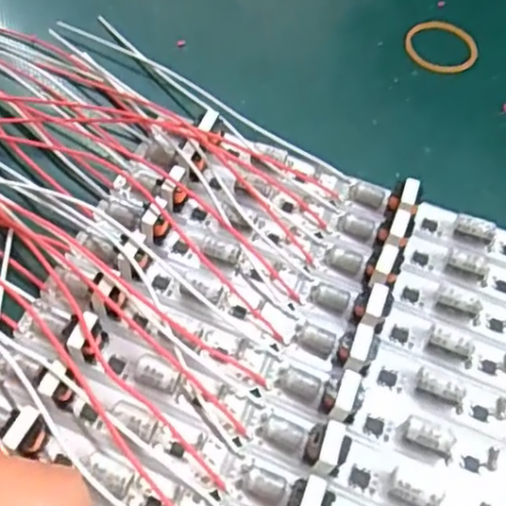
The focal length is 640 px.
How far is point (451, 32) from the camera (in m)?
0.28
